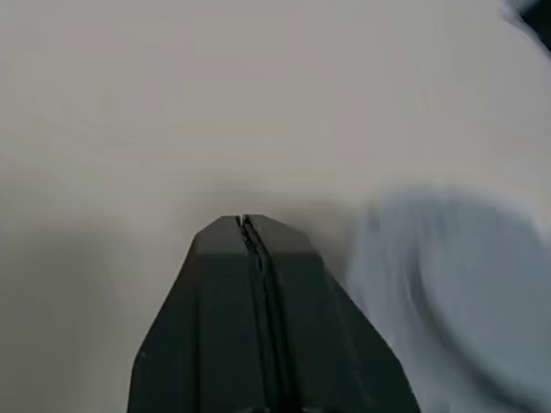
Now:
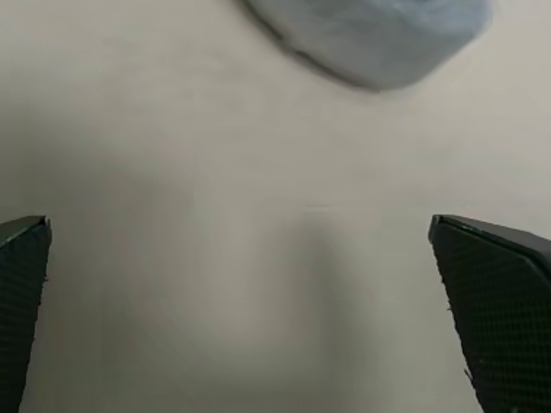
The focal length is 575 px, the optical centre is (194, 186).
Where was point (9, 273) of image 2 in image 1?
on the gripper
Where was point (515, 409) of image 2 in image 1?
on the gripper
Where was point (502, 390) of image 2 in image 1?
on the gripper
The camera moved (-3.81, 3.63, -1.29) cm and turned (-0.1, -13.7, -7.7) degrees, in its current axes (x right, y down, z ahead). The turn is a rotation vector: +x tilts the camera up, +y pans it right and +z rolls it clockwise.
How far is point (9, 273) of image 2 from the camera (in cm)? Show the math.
In image 1: it moves with the camera, so can't triangulate
Estimated depth ≈ 7.9 cm
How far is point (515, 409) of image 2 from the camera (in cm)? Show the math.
In image 1: it moves with the camera, so can't triangulate
Estimated depth ≈ 7.5 cm
